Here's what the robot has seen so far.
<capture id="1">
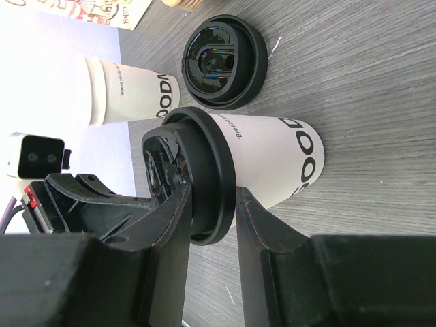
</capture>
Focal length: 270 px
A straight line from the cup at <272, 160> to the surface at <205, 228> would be fifty-nine millimetres long.
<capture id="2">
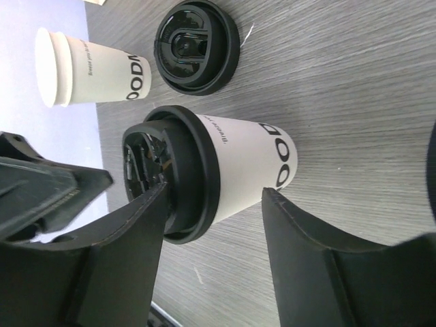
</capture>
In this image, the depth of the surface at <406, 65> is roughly one hundred sixty-two millimetres.
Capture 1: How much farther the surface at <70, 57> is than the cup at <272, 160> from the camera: four hundred twenty-two millimetres.
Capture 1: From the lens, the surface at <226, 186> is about one hundred thirty-nine millimetres away.
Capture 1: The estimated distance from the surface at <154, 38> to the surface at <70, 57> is two hundred seventy-one millimetres.
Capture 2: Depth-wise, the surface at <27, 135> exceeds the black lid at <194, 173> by four hundred two millimetres.
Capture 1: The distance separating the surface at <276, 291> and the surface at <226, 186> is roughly eighty-four millimetres.
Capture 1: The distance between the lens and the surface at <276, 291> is fifty-seven millimetres.
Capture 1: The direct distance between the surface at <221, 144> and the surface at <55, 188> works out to one hundred seventy millimetres.
